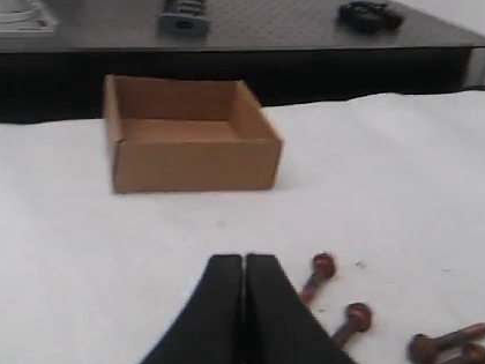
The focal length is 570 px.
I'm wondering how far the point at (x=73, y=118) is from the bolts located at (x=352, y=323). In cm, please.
Close to 39.6 centimetres.
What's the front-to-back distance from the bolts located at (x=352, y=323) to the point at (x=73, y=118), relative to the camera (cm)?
The point at (x=73, y=118) is farther by 25.2 centimetres.
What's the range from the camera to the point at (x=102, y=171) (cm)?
Maybe 50.6 centimetres.
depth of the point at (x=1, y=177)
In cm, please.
Its depth is about 47.3 centimetres.
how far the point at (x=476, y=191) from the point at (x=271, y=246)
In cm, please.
I get 26.3 centimetres.
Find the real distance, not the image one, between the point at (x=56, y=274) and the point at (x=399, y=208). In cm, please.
They're about 31.2 centimetres apart.
